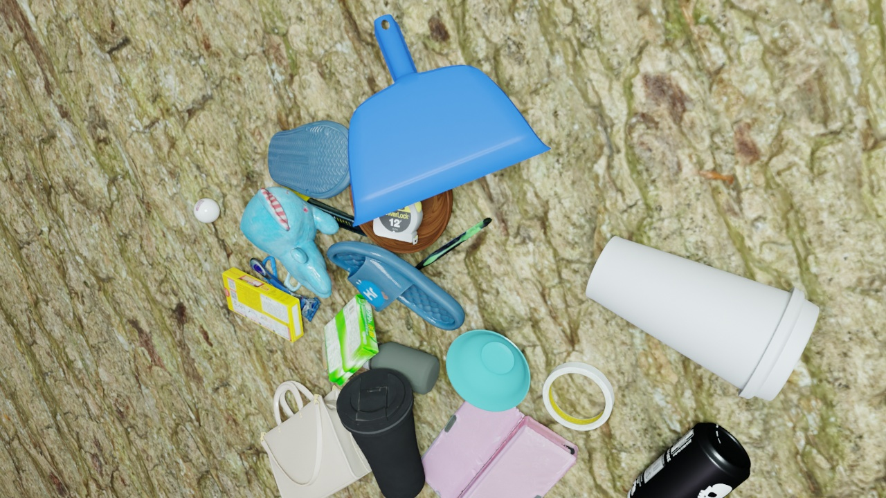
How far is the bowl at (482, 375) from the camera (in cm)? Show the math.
Edges: (446, 370), (530, 371)
Actual span across the line of sight: about 11.7 cm
Span in pixels = sqrt((530 - 446)^2 + (371 - 370)^2) = 84 px
Focal length: about 640 px
Distance from the camera = focal length * actual span / span in pixels = 640 * 11.7 / 84 = 89.1 cm
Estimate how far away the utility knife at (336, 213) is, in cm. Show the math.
Edges: (291, 189), (365, 235)
Actual span across the line of sight: about 12.8 cm
Span in pixels = sqrt((365 - 291)^2 + (235 - 189)^2) = 87 px
Distance from the camera = focal length * actual span / span in pixels = 640 * 12.8 / 87 = 94.2 cm
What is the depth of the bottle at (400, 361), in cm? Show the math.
Edges: (378, 347), (438, 377)
Actual span across the line of sight: about 10.0 cm
Span in pixels = sqrt((438 - 378)^2 + (377 - 347)^2) = 67 px
Distance from the camera = focal length * actual span / span in pixels = 640 * 10.0 / 67 = 95.5 cm
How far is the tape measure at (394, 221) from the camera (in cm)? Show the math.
Edges: (372, 220), (422, 220)
Actual span across the line of sight: about 6.3 cm
Span in pixels = 422 - 372 = 50 px
Distance from the camera = focal length * actual span / span in pixels = 640 * 6.3 / 50 = 80.6 cm
